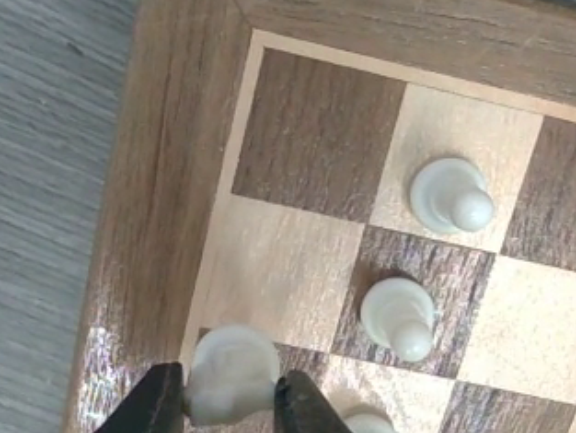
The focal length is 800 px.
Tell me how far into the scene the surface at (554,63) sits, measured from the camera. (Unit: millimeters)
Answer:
Roughly 169 millimeters
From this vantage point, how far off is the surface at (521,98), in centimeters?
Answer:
Roughly 17.0 centimeters
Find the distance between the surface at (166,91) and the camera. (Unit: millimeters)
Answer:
Roughly 165 millimeters
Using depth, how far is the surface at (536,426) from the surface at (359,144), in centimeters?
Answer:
Roughly 7.9 centimeters
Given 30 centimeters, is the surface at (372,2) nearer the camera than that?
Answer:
Yes
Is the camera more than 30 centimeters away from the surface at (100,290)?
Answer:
No
